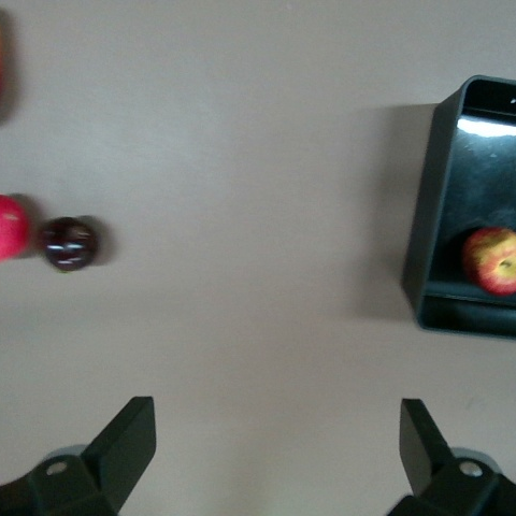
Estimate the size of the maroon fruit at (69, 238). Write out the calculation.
True size ≈ 5.8 cm
Opposite edges: (69, 217), (69, 271)
Size in pixels = 271 − 217 = 54 px
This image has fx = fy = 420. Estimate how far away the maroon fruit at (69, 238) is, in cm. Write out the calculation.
Distance from the camera = focal length × true size ÷ size in pixels = 420 × 5.8 ÷ 54 = 45.1 cm
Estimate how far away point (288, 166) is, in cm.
47.5
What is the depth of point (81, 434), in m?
0.560
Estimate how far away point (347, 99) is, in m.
0.459
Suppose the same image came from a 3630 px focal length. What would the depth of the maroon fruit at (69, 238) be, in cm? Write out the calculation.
Distance from the camera = focal length × true size ÷ size in pixels = 3630 × 5.8 ÷ 54 = 389.9 cm
